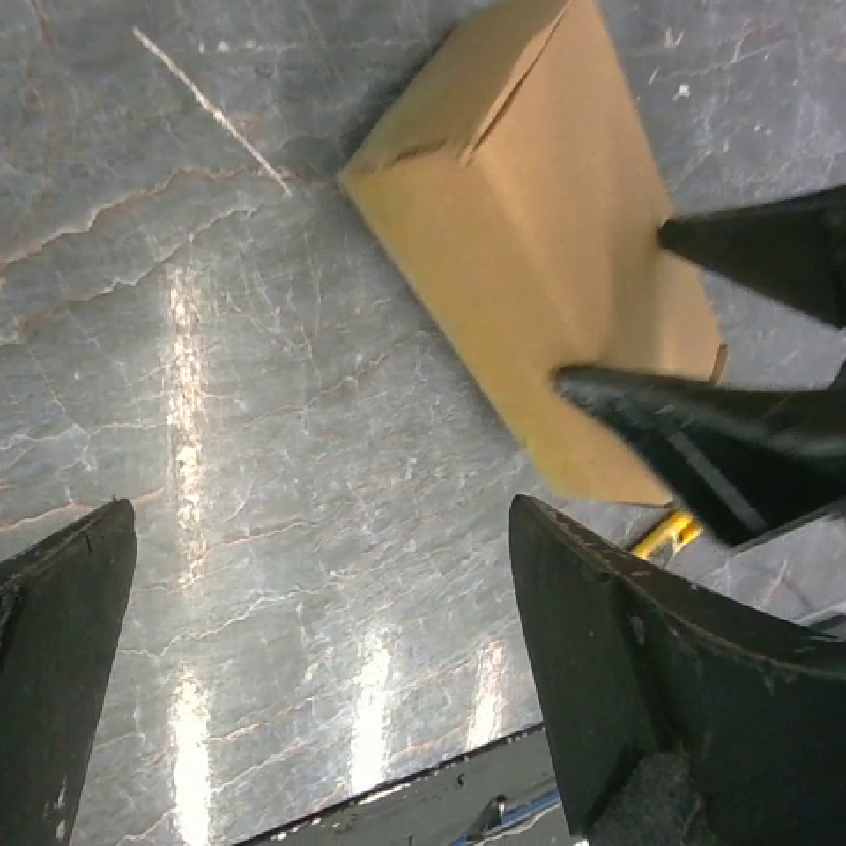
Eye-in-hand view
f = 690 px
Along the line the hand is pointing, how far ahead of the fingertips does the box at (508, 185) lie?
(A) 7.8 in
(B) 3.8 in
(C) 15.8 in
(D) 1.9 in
B
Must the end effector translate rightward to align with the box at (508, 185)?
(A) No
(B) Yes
B
